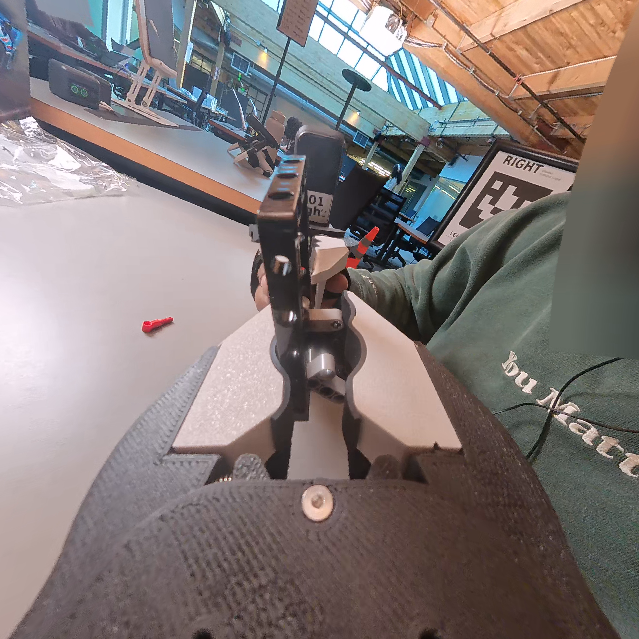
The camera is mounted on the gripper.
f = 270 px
Tell me if the small red lego pin at (157, 324) is beyond 460 millimetres from the camera. Reply YES or NO.
NO

How far is it from the grey lego connector at (321, 366) over to the black lego beam at (283, 242)?
50 millimetres

what is distance of the green sleeve at (449, 276) to the camera
373 millimetres

